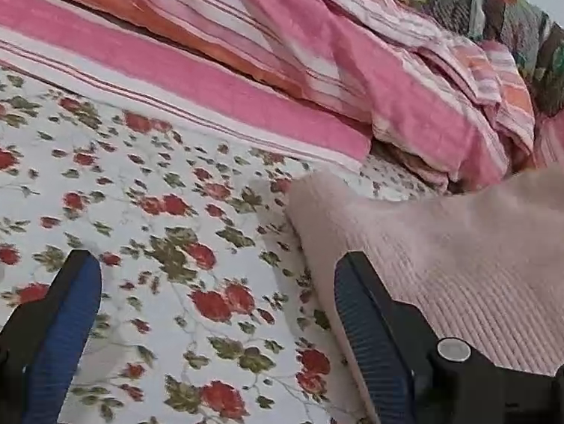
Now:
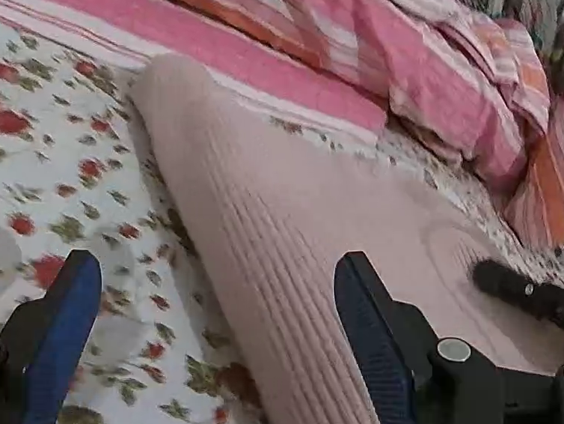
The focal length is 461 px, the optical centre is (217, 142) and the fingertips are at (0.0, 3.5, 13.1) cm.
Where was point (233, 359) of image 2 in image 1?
[214, 378]
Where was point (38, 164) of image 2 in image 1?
[23, 197]
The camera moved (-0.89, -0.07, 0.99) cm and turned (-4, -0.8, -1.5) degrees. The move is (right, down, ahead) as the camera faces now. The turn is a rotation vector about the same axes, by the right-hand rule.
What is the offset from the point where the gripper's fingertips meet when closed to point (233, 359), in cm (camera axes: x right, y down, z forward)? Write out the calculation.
Match in image 1: (214, 378)
Lens distortion: too large to triangulate
Depth by eye ≈ 18.4 cm
Right of the camera ≈ 0.7 cm
Down from the camera ≈ 9.4 cm
From the fingertips = (right, down, depth) - fingertips = (0.7, 9.4, 18.4) - (0.0, 3.5, 13.1) = (0.7, 5.9, 5.3) cm
Between the fingers? no
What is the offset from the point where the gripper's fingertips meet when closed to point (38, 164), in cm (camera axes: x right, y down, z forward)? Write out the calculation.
Match in image 1: (23, 197)
Lens distortion: too large to triangulate
Depth by eye ≈ 21.4 cm
Right of the camera ≈ -8.8 cm
Down from the camera ≈ 1.1 cm
From the fingertips = (right, down, depth) - fingertips = (-8.8, 1.1, 21.4) - (0.0, 3.5, 13.1) = (-8.8, -2.4, 8.3) cm
Between the fingers? no
